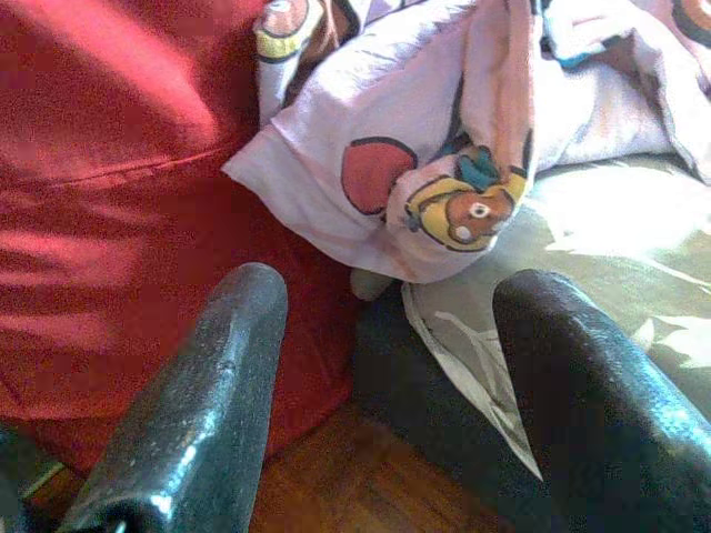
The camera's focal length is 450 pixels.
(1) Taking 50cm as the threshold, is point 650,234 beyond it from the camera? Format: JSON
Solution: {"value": false}
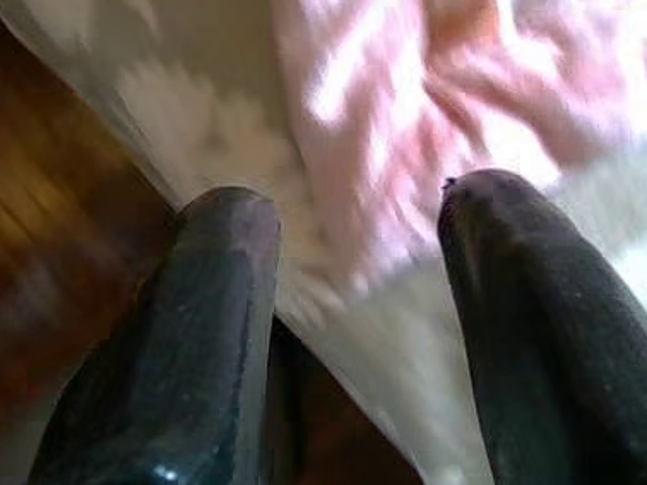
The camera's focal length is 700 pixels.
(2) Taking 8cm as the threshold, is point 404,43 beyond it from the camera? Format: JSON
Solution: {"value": true}
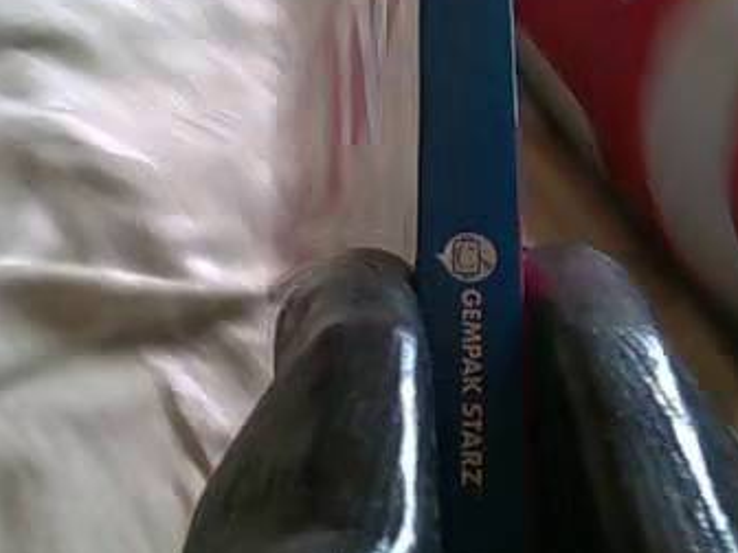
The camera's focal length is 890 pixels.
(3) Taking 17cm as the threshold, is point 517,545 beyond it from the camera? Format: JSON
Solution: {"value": false}
